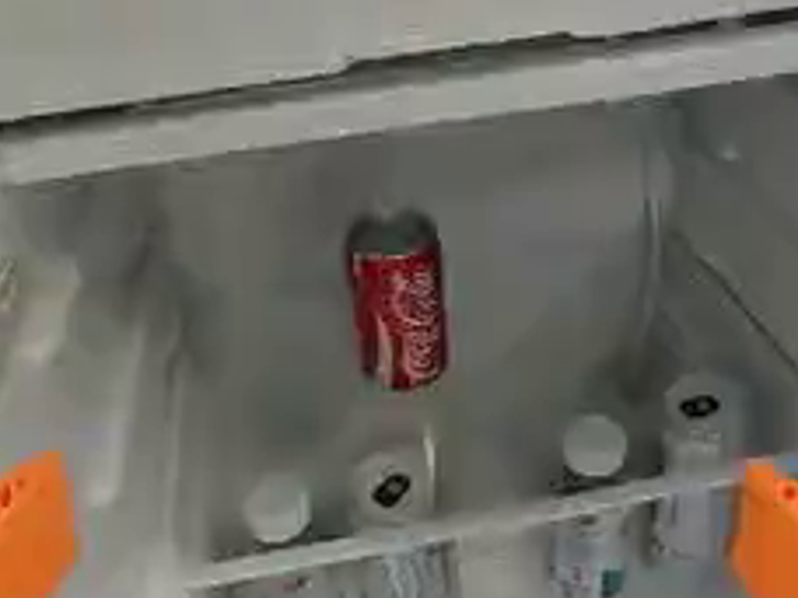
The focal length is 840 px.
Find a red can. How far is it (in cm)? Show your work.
Location: (400, 302)
Edge pixels: (389, 216), (407, 390)
Apparent size = √((407 - 389)² + (390 - 216)²) = 175 px
True size ≈ 11.3 cm
Distance = focal length × true size / apparent size = 840 × 11.3 / 175 = 54.2 cm
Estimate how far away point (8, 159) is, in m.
0.289
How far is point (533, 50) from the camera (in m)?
0.310
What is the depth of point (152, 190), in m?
0.565
